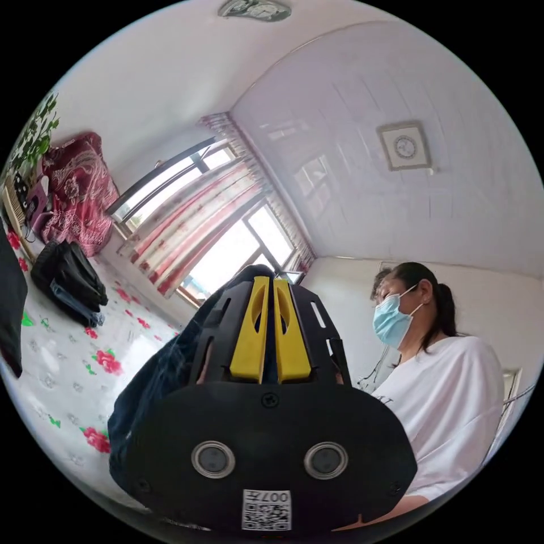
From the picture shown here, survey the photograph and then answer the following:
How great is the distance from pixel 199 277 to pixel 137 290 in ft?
2.820

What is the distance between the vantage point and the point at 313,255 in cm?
315.5

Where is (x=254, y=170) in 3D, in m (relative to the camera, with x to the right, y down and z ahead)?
(-0.281, -1.606, 2.101)

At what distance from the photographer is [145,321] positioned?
1.063 metres

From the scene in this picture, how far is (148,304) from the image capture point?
1439mm

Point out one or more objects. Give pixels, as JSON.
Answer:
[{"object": "blue jeans", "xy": [148, 391]}, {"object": "bed", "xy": [62, 368]}, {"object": "red blanket", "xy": [77, 181]}, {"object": "white shirt", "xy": [447, 397]}]

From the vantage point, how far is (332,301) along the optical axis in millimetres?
2404

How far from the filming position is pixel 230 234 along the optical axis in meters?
2.298

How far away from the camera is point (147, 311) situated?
1258 mm

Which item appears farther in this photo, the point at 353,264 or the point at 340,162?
the point at 353,264

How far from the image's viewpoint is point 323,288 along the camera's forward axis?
265.0 centimetres

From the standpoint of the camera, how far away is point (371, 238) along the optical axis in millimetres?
2084

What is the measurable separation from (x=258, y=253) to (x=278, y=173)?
1.336m

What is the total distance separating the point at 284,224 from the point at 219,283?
1457mm

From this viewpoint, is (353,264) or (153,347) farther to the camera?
(353,264)

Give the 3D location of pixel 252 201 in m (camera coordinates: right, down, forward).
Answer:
(-0.315, -1.133, 2.251)

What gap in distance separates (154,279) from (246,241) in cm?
146.8

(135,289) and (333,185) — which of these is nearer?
(135,289)
